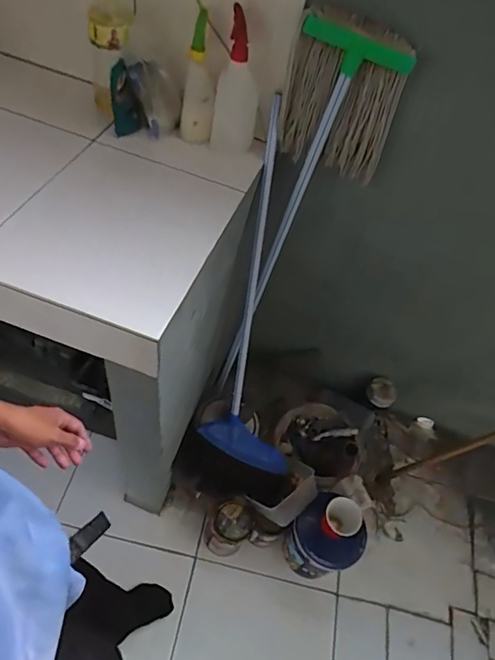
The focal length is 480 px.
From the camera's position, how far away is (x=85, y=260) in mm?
1086

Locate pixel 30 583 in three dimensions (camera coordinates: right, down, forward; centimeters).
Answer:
(-18.5, 21.6, 40.8)

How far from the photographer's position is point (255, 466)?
1.259 metres

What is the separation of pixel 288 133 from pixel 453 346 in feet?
2.996

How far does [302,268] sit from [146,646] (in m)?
1.070

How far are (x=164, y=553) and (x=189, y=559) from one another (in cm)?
6.9

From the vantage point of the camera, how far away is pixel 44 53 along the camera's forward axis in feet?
3.388

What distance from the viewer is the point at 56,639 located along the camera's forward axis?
1.384 ft

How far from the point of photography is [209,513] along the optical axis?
1.344 metres

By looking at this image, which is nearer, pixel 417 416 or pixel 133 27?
pixel 133 27

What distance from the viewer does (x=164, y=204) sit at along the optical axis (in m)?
1.017

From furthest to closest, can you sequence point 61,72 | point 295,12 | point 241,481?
1. point 241,481
2. point 61,72
3. point 295,12

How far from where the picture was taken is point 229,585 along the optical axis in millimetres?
1288

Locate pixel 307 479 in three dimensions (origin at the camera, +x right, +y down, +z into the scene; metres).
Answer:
(0.153, 0.383, 1.230)

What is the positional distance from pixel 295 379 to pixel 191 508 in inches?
22.05

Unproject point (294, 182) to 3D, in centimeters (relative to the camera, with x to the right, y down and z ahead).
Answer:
(10.2, -31.6, 102.9)

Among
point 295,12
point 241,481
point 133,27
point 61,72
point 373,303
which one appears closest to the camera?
point 295,12

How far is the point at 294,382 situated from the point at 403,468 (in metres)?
0.441

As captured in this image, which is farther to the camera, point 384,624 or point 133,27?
point 384,624

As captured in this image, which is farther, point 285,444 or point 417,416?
point 417,416

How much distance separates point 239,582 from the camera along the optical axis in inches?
51.15

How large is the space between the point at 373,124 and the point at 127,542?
119.3cm

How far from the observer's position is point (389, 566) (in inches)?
53.43
